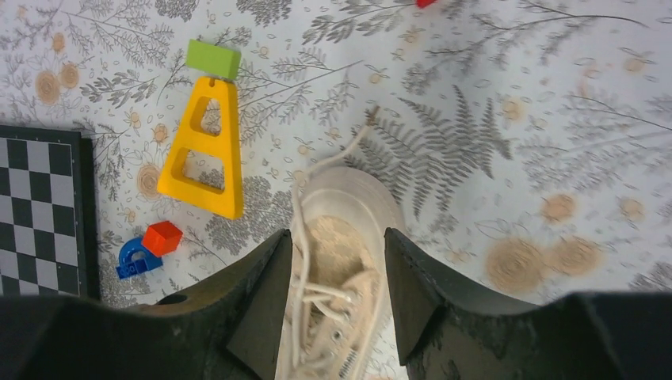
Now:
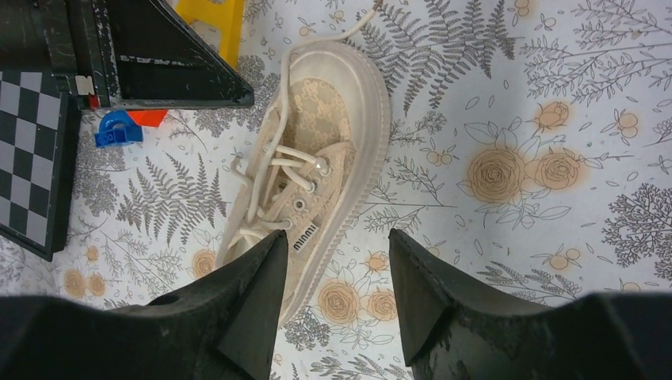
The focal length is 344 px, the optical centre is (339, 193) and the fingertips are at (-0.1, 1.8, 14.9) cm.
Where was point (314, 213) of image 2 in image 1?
[351, 339]
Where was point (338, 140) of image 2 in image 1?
[361, 267]
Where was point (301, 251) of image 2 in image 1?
[347, 378]
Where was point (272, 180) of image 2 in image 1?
[306, 317]
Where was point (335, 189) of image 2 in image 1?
[367, 312]
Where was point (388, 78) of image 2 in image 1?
[394, 187]
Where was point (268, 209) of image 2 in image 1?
[309, 348]
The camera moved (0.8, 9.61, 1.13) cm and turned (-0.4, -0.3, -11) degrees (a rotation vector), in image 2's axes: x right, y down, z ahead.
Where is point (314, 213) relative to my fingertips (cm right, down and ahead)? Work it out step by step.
Match in image 1: (351, 339)
Lens distortion: small
Corrected for the turn = (351, 339) rotated by (0.4, 0.3, 11) degrees = (325, 336)
Shift in y = 336 − 213 = 123 px
Pixels from centre = 336 − 193 = 143 px
Depth = (focal length × move down − pixels from centre × move ahead) ÷ shift = (344 × 9.61 − 143 × 1.13) ÷ 123 = (3305.84 − 161.59) ÷ 123 = 3144.25 ÷ 123 = 25.6 cm
Right of the camera = (x − centre x) × depth ÷ focal length = (314 − 339) × 25.6 ÷ 344 = -1.9 cm
Down from the camera = (y − centre y) × depth ÷ focal length = (213 − 193) × 25.6 ÷ 344 = 1.5 cm
Offset = (right, down, depth) − fingertips = (-1.9, 1.5, 25.6) − (-0.1, 1.8, 14.9) = (-1.8, -0.3, 10.7) cm
Would the fingertips close on that exact spot? no
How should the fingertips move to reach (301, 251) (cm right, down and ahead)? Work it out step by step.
Match in image 1: (347, 378)
Lens distortion: small
Corrected for the turn = (347, 378) rotated by (0.4, 0.3, 11) degrees = (314, 373)
Shift in y = 373 − 251 = 122 px
Pixels from centre = 373 − 193 = 180 px
Depth = (focal length × move down − pixels from centre × move ahead) ÷ shift = (344 × 9.61 − 180 × 1.13) ÷ 122 = (3305.84 − 203.4) ÷ 122 = 3102.44 ÷ 122 = 25.4 cm
Right of the camera = (x − centre x) × depth ÷ focal length = (301 − 339) × 25.4 ÷ 344 = -2.8 cm
Down from the camera = (y − centre y) × depth ÷ focal length = (251 − 193) × 25.4 ÷ 344 = 4.3 cm
Offset = (right, down, depth) − fingertips = (-2.8, 4.3, 25.4) − (-0.1, 1.8, 14.9) = (-2.7, 2.5, 10.5) cm
Would the fingertips close on that exact spot? no
